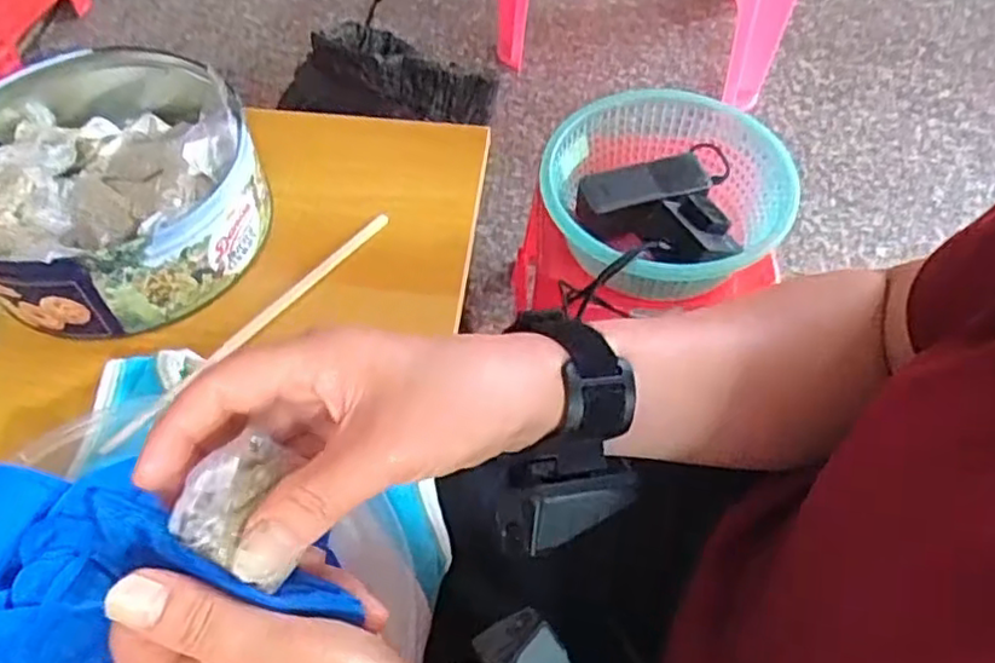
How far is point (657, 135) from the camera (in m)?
0.74
